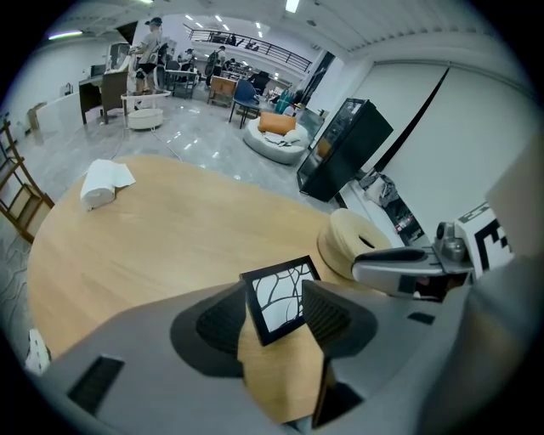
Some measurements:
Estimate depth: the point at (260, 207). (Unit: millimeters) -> Depth: 309 millimeters.
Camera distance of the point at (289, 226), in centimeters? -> About 30.9 centimeters.
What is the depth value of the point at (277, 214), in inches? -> About 12.5 inches from the camera.
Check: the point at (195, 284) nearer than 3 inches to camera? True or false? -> false
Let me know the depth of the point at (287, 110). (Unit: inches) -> About 110.4 inches.
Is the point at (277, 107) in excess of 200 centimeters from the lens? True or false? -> true
